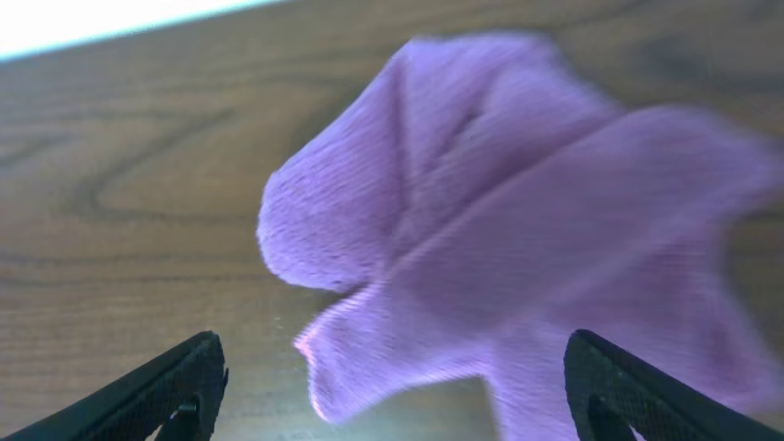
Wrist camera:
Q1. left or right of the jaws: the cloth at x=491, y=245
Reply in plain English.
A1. Easy: right.

